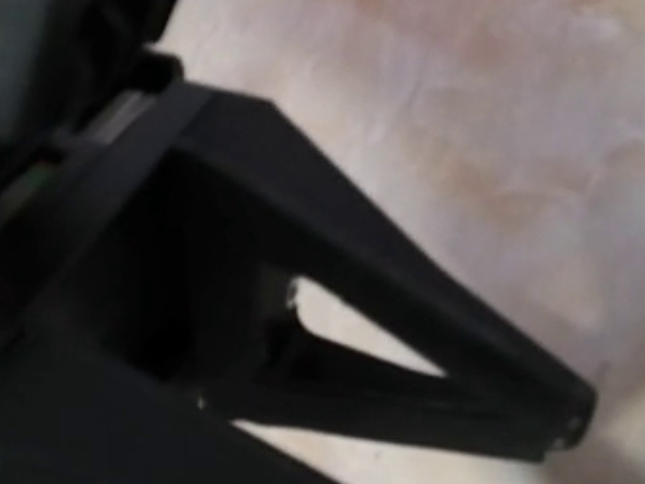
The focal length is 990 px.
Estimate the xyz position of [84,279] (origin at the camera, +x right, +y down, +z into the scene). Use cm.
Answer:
(-3.5, 0.5, 14.1)

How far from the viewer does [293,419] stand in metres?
0.189

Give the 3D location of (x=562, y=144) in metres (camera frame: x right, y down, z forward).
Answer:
(0.050, -0.020, 0.202)

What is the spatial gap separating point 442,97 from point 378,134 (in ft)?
0.089

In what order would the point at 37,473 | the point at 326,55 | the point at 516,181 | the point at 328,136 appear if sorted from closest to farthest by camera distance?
the point at 37,473
the point at 516,181
the point at 328,136
the point at 326,55

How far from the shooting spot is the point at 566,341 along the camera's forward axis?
0.183 metres

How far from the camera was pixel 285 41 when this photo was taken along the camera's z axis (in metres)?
0.348

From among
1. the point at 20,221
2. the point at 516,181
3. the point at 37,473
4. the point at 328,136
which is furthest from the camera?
the point at 328,136

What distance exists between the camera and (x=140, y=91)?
175mm

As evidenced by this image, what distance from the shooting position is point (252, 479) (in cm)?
12.3

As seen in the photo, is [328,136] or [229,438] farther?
[328,136]

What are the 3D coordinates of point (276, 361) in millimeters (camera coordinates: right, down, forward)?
(-9, 23, 188)

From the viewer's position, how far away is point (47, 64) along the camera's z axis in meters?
0.104

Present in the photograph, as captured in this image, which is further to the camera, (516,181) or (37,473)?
(516,181)

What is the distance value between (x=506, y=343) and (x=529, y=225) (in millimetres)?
54

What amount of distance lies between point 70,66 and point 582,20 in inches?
5.27

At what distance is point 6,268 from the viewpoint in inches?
5.31

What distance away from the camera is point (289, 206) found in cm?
15.5

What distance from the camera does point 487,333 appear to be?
0.505 ft

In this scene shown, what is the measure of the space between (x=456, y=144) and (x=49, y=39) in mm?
148

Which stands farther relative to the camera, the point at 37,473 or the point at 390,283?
the point at 390,283

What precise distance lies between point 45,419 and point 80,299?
0.026m

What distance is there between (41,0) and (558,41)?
0.144m
